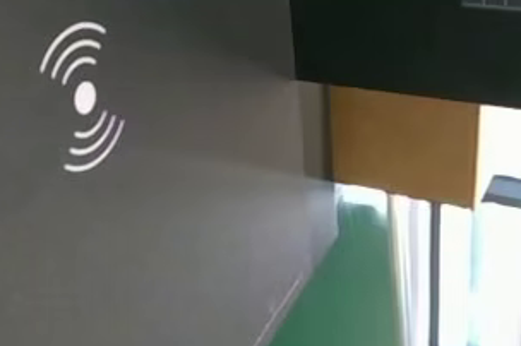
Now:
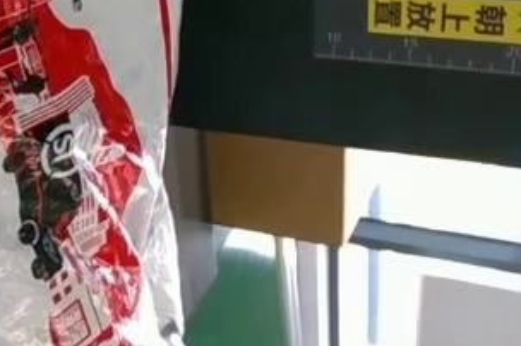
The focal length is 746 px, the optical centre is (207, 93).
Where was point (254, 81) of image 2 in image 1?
[390, 33]
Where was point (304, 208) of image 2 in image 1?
[432, 166]
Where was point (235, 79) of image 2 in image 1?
[369, 31]
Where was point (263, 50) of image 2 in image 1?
out of view
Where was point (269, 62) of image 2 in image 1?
[409, 12]
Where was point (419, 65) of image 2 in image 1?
out of view
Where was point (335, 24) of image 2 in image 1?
out of view
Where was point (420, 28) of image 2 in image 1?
out of view
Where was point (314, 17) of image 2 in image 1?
out of view
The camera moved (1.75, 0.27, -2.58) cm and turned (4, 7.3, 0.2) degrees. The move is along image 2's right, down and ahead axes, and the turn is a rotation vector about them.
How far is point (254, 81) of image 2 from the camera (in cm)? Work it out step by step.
In image 1: (390, 33)
Lens distortion: small
With the camera's turn undone = (390, 33) rotated by (-4, -7.3, -0.2) degrees = (291, 86)
Parallax in x = 291 − 254 = 37 px
Pixels from centre = 291 − 207 = 84 px
Depth = (focal length × move right − pixels from centre × move ahead) ÷ parallax = (746 × 1.75 − 84 × (-2.58)) ÷ 37 = (1305.5 − (-216.72)) ÷ 37 = 1522.22 ÷ 37 = 41.1 cm
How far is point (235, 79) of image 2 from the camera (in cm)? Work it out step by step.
In image 1: (369, 31)
Lens distortion: small
With the camera's turn undone = (369, 31) rotated by (-4, -7.3, -0.2) degrees = (271, 84)
Parallax in x = 271 − 235 = 36 px
Pixels from centre = 271 − 207 = 64 px
Depth = (focal length × move right − pixels from centre × move ahead) ÷ parallax = (746 × 1.75 − 64 × (-2.58)) ÷ 36 = (1305.5 − (-165.12)) ÷ 36 = 1470.62 ÷ 36 = 40.9 cm
